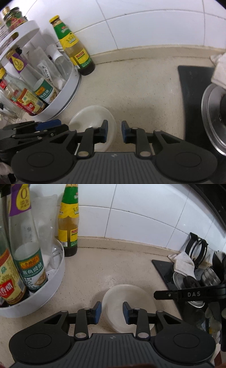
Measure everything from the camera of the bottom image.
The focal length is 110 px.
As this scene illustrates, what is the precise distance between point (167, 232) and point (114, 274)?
0.349 m

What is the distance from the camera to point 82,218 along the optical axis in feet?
1.067

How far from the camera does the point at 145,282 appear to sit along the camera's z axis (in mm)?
337

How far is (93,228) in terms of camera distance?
14.38 inches

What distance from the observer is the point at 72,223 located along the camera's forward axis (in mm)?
262

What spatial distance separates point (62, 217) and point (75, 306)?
0.244m

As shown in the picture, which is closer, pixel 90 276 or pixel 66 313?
pixel 66 313

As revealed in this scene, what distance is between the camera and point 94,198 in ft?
0.905

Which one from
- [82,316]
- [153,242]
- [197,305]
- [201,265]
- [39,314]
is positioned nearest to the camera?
[82,316]

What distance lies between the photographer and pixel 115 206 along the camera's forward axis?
31.3cm

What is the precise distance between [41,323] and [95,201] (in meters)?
0.373

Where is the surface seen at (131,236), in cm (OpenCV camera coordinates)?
(8.1, -18.2, 41.8)

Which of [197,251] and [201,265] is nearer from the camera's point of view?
[197,251]

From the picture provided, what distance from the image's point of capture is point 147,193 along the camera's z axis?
279mm

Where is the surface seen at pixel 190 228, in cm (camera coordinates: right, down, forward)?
(43.2, -27.5, 41.1)

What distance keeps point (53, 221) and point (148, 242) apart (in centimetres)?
40.7

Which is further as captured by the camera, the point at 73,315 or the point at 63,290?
the point at 63,290

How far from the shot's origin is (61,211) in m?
0.225

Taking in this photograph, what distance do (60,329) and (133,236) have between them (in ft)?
1.443

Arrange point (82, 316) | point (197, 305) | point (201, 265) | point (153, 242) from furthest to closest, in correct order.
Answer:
point (201, 265) > point (153, 242) > point (197, 305) > point (82, 316)

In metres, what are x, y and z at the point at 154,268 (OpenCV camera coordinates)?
(0.174, -0.045, 0.406)

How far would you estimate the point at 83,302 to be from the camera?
0.796 feet

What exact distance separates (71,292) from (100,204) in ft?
0.990
